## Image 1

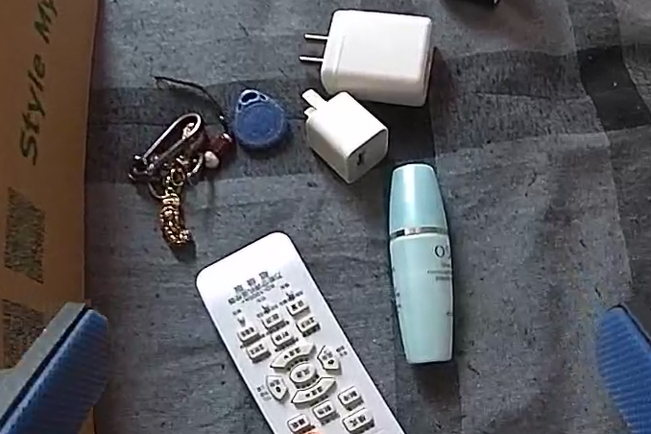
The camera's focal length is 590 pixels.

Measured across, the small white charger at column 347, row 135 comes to 0.031 m.
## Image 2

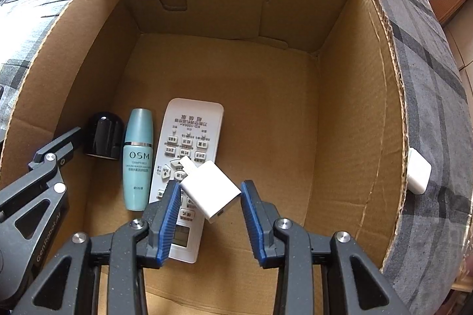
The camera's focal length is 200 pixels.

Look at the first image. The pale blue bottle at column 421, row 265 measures 0.027 m across.
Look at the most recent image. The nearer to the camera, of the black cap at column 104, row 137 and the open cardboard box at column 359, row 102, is the open cardboard box.
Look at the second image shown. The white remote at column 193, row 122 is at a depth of 0.156 m.
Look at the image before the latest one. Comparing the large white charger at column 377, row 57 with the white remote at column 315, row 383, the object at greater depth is the large white charger.
